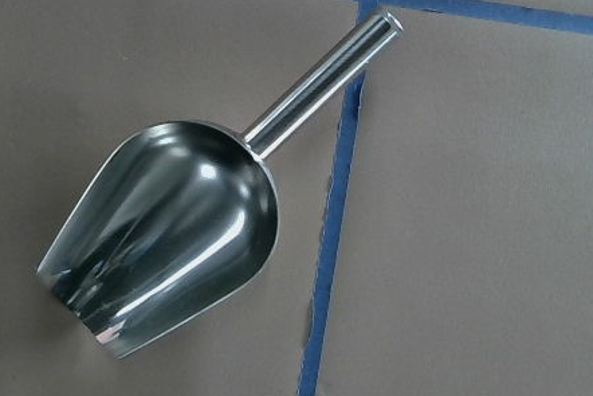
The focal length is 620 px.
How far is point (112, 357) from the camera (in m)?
0.369
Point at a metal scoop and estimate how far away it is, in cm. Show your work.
Position in the image: (172, 227)
Edges: (80, 317), (385, 12)
Size in pixels = sqrt((385 - 80)^2 + (317 - 12)^2) = 431 px
Real size: about 23.5 cm
Depth = focal length * real size / size in pixels = 620 * 23.5 / 431 = 33.8 cm
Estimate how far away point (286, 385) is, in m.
0.367
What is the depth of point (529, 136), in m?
0.357
